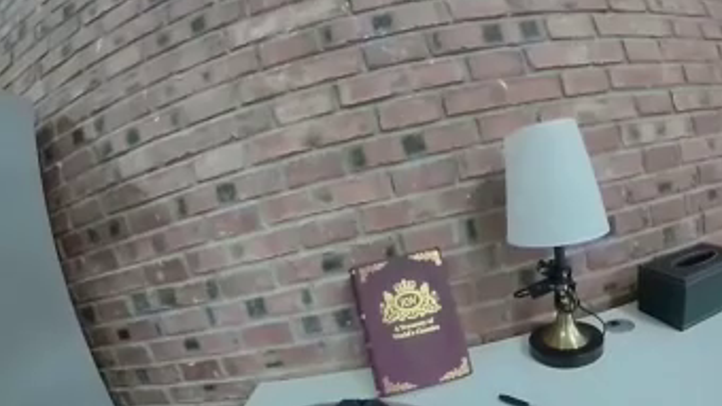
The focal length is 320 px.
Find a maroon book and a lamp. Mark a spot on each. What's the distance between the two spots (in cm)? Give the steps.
Maroon book: pixel (415, 339), depth ≈ 50.0 cm
Lamp: pixel (557, 209), depth ≈ 39.9 cm
Gap in the image plane ≈ 27.2 cm
Depth gap = 50.0 - 39.9 = 10.1 cm
Total distance = sqrt(gap in the image plane^2 + depth gap^2) = sqrt(27.2^2 + 10.1^2) = 29.0 cm
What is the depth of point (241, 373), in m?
0.639
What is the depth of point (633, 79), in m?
0.502
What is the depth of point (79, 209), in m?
0.607
